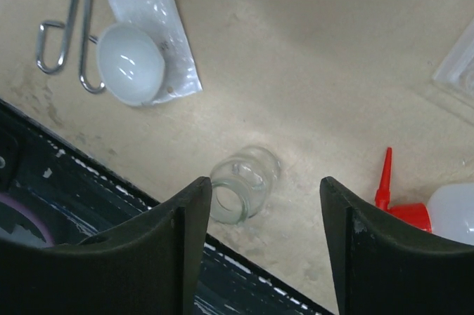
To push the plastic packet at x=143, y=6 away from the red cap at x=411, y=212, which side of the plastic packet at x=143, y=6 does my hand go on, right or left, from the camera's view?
right
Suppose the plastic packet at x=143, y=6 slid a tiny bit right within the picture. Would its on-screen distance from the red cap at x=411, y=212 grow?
no
